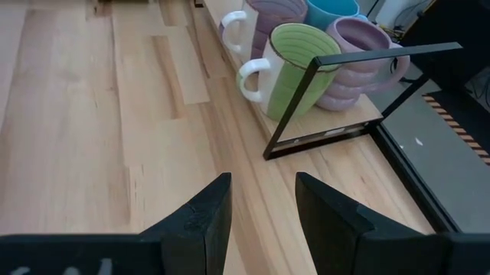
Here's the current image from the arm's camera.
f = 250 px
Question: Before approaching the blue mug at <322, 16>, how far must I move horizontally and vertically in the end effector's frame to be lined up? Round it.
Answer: Right by 10 centimeters and up by 10 centimeters.

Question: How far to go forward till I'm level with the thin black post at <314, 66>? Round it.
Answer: About 13 centimeters.

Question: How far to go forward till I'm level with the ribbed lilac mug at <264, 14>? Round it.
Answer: About 24 centimeters.

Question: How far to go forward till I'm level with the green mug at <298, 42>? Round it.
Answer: About 22 centimeters.

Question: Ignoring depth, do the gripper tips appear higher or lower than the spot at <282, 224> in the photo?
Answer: Higher.

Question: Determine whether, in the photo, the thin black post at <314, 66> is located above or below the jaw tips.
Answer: Above.

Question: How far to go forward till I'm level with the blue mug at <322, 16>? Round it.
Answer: About 28 centimeters.

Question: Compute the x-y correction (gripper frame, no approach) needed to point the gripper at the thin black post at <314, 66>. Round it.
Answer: Right by 5 centimeters and up by 4 centimeters.

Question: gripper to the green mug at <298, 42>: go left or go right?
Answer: Right.

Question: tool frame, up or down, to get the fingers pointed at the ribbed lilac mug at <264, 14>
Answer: Up.

